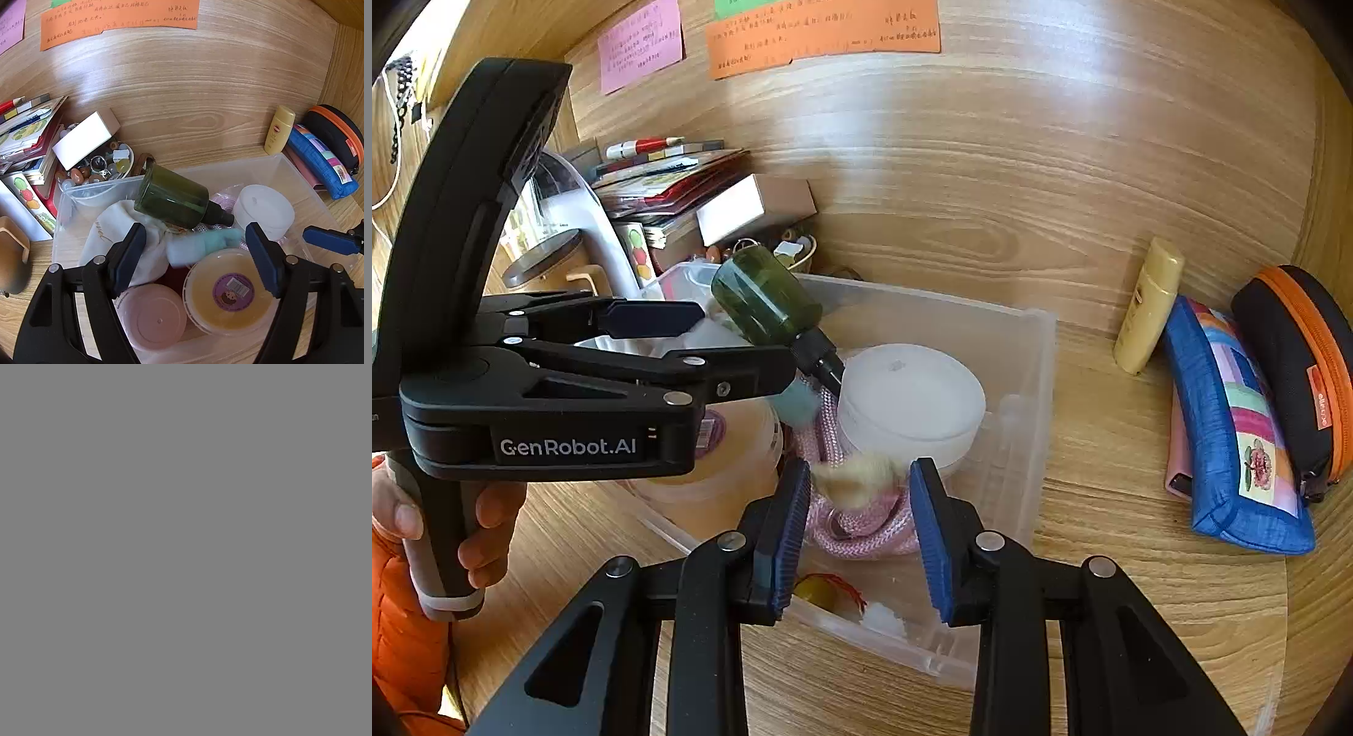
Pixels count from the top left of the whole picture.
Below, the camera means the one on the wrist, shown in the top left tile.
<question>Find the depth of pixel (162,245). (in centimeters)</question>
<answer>11.9</answer>
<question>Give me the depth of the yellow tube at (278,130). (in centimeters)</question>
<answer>26.9</answer>
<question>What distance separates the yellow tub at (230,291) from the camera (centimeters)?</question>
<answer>9.4</answer>
